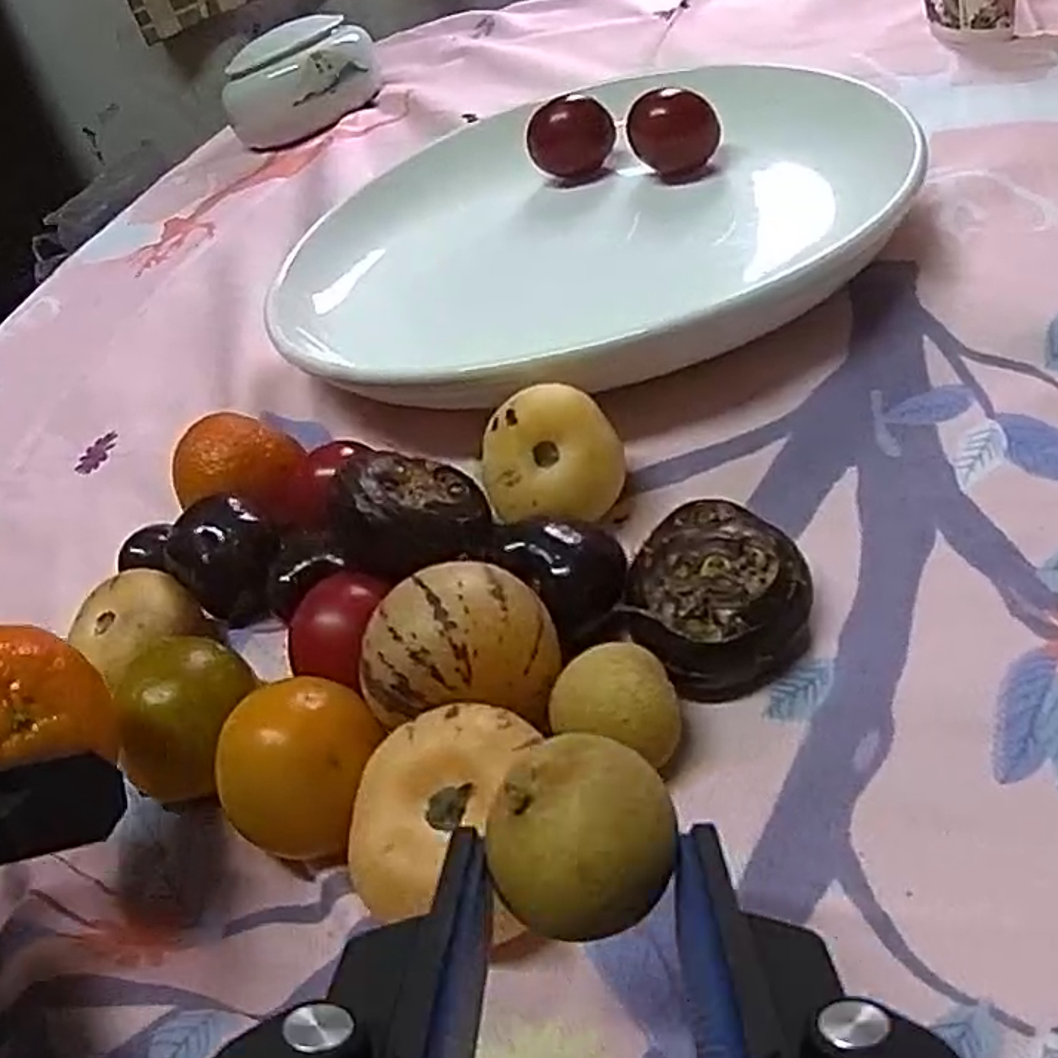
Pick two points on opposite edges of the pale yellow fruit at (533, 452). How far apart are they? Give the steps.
Real span ≈ 3.5 cm
Endpoints: (481, 452), (623, 452)
Span in the image = 623 - 481 = 142 px
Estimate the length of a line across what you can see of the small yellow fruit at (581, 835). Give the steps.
Real span ≈ 2.8 cm
Endpoints: (581, 734), (581, 940)
Span in the image = 940 - 734 = 206 px
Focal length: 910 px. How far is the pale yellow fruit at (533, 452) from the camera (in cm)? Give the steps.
Depth = focal length * real span / span in the image = 910 * 3.5 / 142 = 22.4 cm
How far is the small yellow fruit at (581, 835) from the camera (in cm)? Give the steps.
Depth = focal length * real span / span in the image = 910 * 2.8 / 206 = 12.4 cm
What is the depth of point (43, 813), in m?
0.143
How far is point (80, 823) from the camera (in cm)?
15.0
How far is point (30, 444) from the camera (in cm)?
40.2
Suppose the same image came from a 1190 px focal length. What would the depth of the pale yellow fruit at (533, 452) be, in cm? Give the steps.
Depth = focal length * real span / span in the image = 1190 * 3.5 / 142 = 29.3 cm
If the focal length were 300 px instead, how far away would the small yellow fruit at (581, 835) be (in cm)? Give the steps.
Depth = focal length * real span / span in the image = 300 * 2.8 / 206 = 4.1 cm
